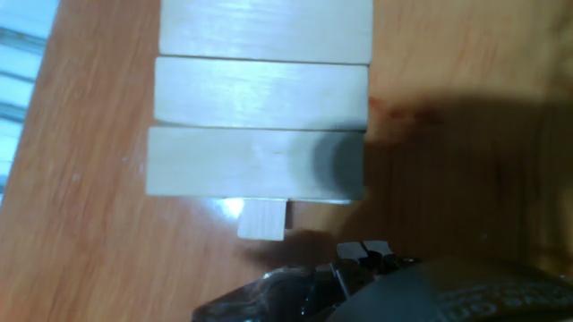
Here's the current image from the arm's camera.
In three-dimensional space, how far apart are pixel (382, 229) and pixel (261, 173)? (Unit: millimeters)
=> 143 mm
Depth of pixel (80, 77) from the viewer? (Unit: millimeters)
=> 257 mm
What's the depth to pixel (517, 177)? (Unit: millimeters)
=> 264 mm
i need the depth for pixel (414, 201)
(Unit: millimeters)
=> 261 mm
